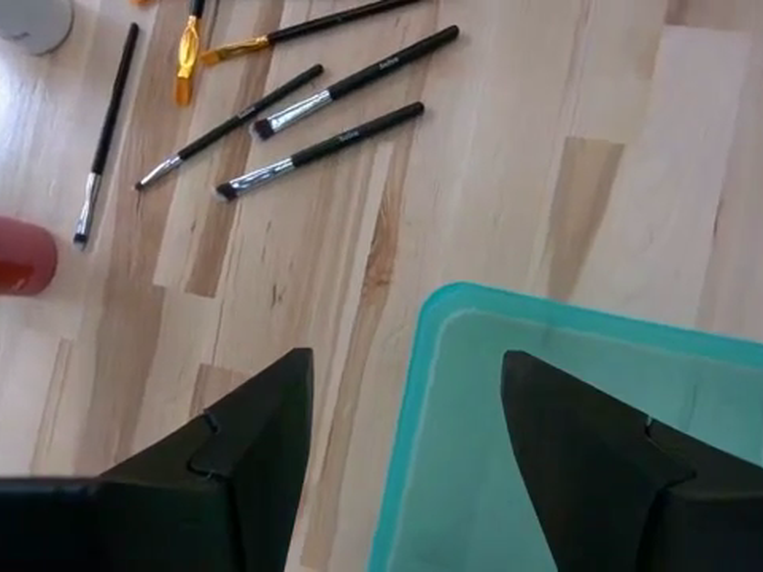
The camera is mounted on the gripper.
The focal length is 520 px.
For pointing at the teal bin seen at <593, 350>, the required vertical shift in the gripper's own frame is down.
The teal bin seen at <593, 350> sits 20.2 cm from the gripper's fingertips.
